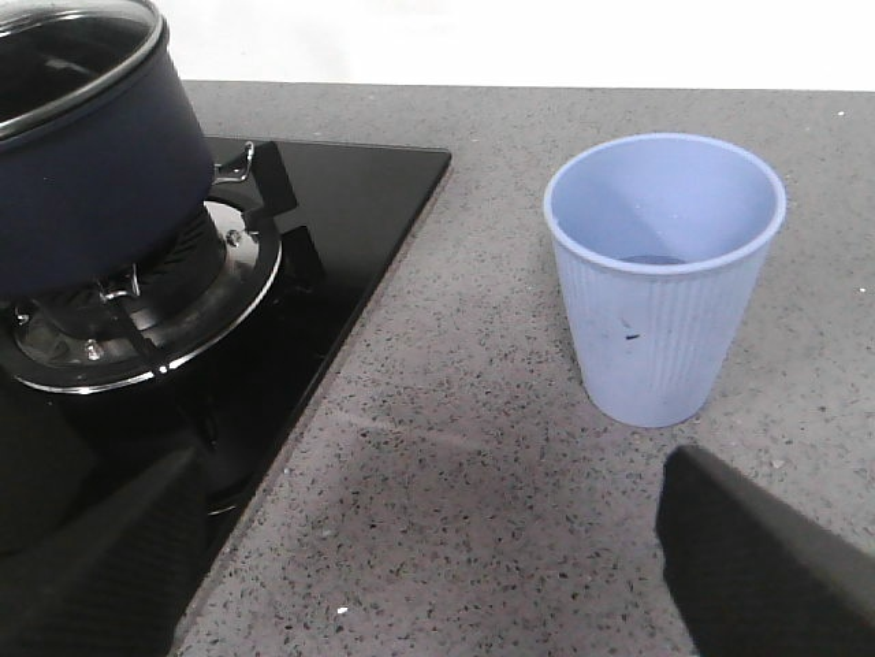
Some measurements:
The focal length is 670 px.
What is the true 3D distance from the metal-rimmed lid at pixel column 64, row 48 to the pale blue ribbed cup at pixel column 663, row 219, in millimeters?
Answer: 312
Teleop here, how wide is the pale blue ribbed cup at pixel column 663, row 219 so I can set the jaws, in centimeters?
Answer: 7.7
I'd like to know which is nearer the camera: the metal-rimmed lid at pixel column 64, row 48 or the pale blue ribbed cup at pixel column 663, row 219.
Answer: pale blue ribbed cup
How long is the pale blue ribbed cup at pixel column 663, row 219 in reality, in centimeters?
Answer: 11.7
